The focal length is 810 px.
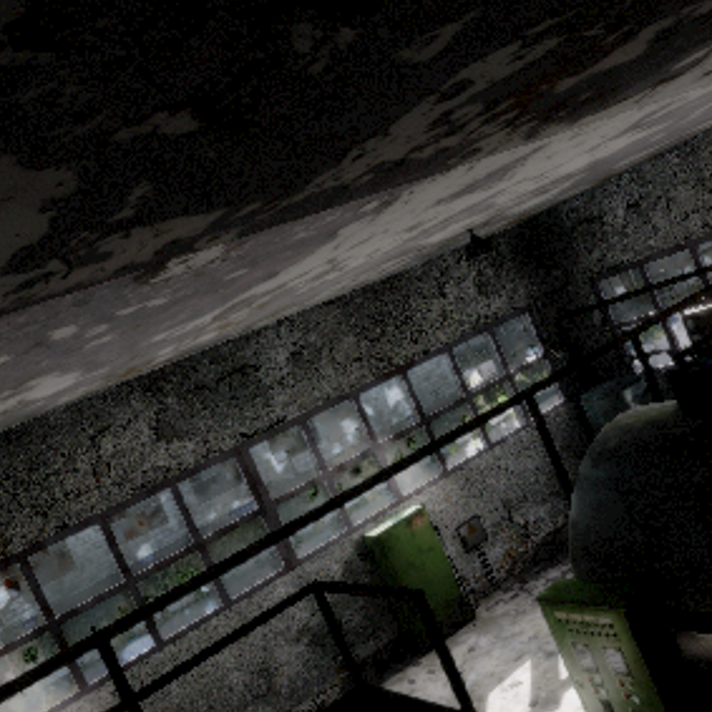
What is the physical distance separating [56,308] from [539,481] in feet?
48.0

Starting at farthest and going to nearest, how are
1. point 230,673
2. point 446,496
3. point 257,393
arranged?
point 446,496 > point 257,393 > point 230,673

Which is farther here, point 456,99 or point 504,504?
point 504,504

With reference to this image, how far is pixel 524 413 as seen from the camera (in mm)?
18066

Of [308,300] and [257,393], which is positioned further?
[257,393]

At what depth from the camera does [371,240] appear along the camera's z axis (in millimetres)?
8649

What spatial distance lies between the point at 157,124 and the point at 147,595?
31.0 m

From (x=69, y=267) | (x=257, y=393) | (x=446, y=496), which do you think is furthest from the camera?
(x=446, y=496)

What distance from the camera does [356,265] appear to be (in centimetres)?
1089

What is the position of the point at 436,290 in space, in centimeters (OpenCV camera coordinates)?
(174, -137, 1745)

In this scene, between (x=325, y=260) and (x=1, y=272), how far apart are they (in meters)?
5.32

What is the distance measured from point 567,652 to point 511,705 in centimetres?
348

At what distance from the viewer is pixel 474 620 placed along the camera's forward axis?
1559 cm

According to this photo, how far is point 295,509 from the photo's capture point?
35.2m

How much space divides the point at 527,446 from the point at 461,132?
1375 cm

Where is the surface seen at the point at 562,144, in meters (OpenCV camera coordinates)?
(1.95, -1.98, 7.71)

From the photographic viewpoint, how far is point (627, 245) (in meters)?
17.3

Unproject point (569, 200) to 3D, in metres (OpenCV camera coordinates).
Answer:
(4.78, -3.44, 18.11)

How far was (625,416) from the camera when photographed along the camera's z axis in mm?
10149

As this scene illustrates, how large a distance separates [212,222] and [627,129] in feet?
20.2

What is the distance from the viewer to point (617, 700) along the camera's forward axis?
28.1 feet

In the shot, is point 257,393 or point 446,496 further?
point 446,496

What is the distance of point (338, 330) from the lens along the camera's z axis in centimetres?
1602
